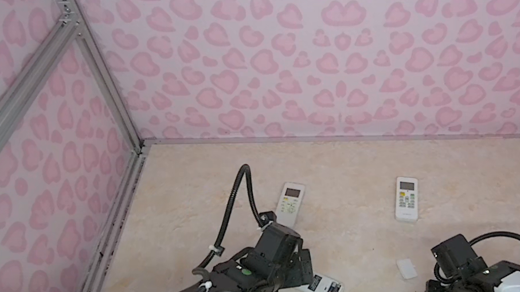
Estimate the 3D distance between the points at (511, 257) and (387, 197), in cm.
31.9
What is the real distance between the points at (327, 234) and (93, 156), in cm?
60.8
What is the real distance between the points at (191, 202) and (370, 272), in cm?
48.2
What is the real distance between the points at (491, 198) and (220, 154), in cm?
73.7
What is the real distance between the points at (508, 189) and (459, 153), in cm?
16.2
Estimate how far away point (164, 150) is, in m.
1.208
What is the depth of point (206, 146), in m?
1.223
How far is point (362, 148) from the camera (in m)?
1.217
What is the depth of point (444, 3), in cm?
96.6
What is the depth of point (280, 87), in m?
1.131
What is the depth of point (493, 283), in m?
0.636
